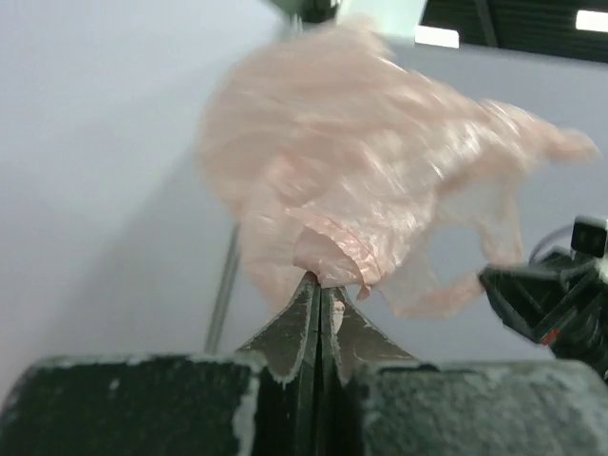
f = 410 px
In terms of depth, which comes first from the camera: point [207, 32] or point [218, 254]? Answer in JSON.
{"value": "point [207, 32]"}
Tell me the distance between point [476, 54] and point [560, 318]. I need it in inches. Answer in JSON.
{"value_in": 24.2}
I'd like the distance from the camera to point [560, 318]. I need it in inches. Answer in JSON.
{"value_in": 14.5}
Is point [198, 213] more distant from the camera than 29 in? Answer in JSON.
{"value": true}
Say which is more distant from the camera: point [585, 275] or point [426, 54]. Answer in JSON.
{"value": "point [426, 54]"}
